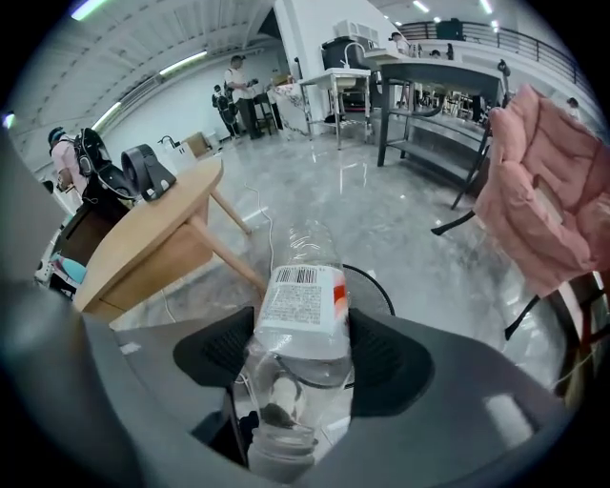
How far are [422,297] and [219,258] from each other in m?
0.962

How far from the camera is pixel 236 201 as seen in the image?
3.474 ft

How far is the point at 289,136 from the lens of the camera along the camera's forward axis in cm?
189.7

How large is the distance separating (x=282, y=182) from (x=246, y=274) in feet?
2.871

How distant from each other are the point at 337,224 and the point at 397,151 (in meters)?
1.230

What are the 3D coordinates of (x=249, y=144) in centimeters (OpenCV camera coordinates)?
(-100.4, -182.5, 236.0)

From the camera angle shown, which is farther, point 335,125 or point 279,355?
point 335,125

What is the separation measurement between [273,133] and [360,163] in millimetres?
2414

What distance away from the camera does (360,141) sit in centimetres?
144.5

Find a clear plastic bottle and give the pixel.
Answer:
[303, 310]

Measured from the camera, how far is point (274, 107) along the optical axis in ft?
5.531

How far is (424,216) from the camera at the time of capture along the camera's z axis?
0.639 metres

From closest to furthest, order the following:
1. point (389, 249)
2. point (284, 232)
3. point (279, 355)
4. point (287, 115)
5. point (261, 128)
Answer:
1. point (279, 355)
2. point (389, 249)
3. point (284, 232)
4. point (287, 115)
5. point (261, 128)

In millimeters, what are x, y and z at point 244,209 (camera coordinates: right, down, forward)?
(-407, -220, 968)

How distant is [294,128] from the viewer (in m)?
1.820

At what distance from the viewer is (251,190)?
3.687 feet

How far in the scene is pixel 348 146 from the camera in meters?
1.383
